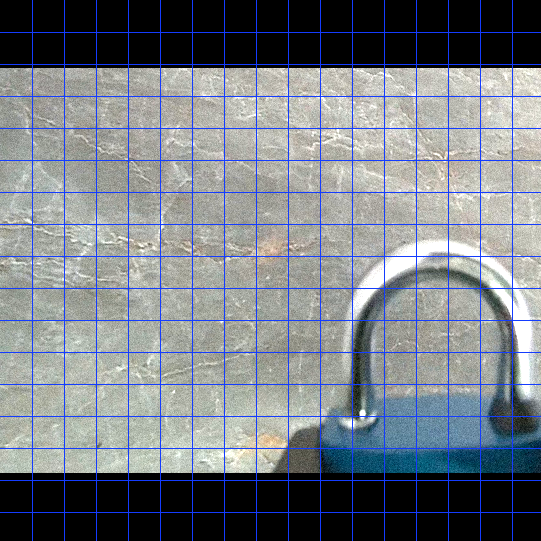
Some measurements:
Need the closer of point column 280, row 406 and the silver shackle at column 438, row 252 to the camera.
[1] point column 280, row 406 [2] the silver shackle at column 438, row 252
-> [2] the silver shackle at column 438, row 252
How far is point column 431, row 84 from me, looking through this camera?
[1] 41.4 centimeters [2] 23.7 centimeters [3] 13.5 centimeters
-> [1] 41.4 centimeters
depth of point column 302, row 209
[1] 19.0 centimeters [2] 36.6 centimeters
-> [2] 36.6 centimeters
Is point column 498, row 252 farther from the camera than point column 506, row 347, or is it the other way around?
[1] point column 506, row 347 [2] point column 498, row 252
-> [2] point column 498, row 252
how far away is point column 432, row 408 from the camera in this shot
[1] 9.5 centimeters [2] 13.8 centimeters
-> [1] 9.5 centimeters
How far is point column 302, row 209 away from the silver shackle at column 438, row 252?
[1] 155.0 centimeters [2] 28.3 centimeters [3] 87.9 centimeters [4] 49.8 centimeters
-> [2] 28.3 centimeters
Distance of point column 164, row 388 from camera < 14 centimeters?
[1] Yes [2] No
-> [2] No
